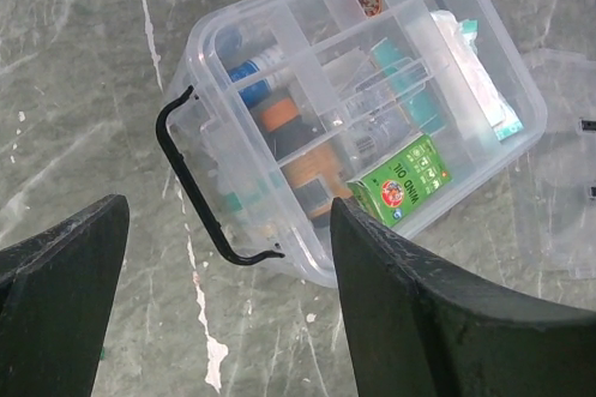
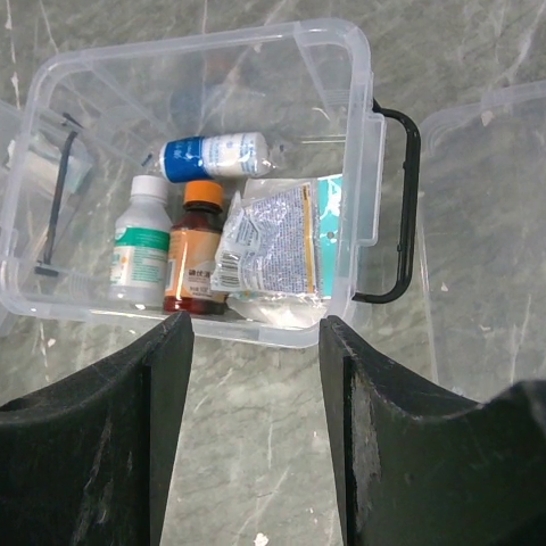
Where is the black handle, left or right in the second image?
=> right
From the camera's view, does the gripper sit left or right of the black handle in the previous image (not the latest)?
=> right
